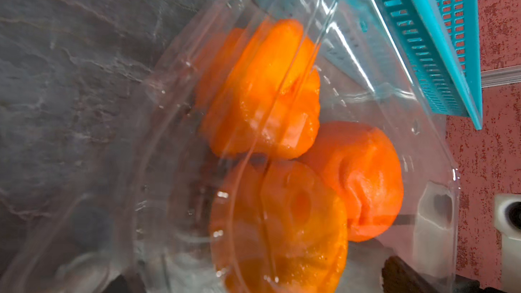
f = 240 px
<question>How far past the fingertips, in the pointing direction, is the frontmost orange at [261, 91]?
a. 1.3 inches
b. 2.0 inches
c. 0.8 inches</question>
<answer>b</answer>
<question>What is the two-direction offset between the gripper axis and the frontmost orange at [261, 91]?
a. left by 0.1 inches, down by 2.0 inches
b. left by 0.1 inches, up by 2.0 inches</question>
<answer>b</answer>
